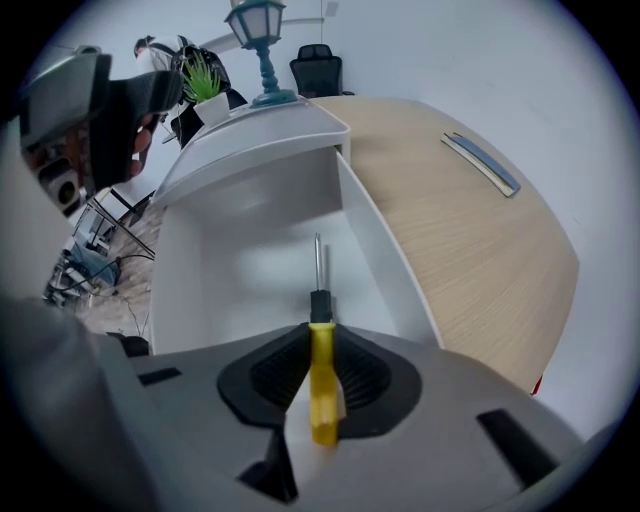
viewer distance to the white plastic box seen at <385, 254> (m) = 0.090
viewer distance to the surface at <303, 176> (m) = 0.133
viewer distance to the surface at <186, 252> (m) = 0.120
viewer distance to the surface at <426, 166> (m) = 0.213
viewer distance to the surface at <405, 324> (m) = 0.089
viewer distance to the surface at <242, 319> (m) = 0.116
